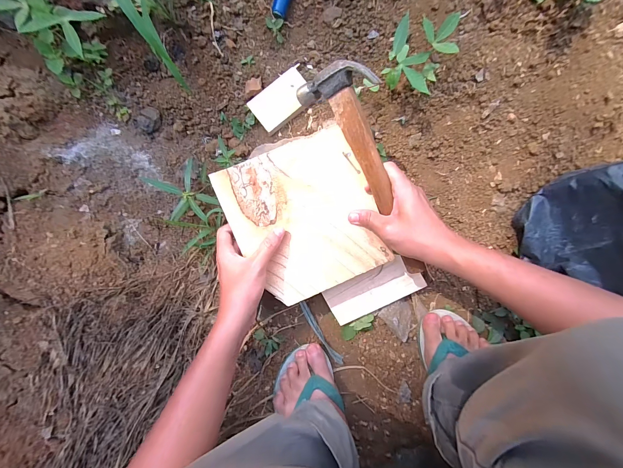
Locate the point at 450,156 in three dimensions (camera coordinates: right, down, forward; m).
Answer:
(0.210, -0.116, 0.431)

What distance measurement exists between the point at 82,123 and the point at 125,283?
290 millimetres

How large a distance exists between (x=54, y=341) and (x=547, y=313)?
24.22 inches

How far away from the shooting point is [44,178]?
0.44 metres

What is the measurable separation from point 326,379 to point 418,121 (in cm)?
42.8

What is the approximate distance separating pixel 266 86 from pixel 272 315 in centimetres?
39.4

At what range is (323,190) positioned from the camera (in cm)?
38.9

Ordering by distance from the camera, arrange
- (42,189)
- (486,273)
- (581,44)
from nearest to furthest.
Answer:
1. (486,273)
2. (581,44)
3. (42,189)

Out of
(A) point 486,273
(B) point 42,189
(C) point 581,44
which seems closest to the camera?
(A) point 486,273

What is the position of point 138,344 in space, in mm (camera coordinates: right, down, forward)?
(-263, 168, 434)

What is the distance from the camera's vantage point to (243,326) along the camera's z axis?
1.163ft

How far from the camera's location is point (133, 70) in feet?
1.69

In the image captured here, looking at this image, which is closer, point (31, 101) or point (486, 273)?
point (486, 273)

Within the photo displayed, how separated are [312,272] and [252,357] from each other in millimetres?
199

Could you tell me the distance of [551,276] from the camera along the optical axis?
0.940ft

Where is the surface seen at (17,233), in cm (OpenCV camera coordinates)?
(-43.6, -0.1, 42.3)

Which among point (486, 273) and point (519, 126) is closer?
point (486, 273)

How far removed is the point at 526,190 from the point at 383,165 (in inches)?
9.93

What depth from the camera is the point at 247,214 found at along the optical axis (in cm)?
39.6

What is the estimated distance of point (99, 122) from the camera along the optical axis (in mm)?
499

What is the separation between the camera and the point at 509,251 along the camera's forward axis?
0.48m

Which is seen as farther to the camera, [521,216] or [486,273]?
[521,216]

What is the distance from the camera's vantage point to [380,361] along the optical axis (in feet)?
1.59
